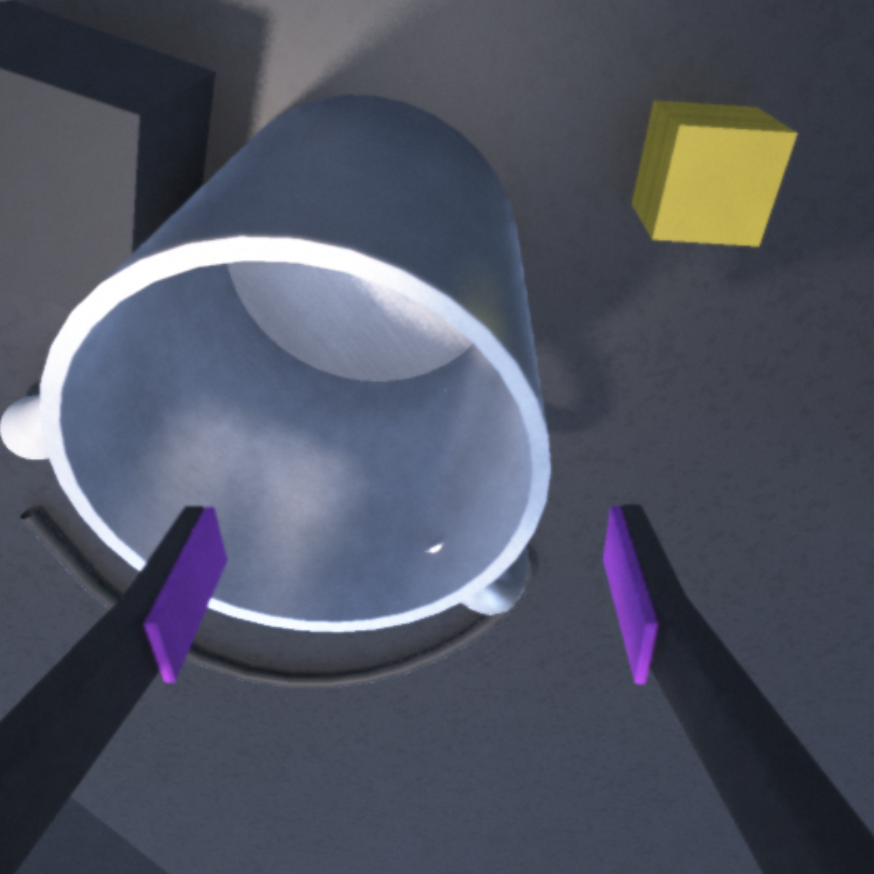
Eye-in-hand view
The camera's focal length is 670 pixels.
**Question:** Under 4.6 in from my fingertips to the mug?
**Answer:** yes

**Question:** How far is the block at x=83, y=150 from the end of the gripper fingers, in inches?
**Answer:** ~3.9 in

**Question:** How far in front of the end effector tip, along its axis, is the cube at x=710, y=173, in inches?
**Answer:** ~2.4 in

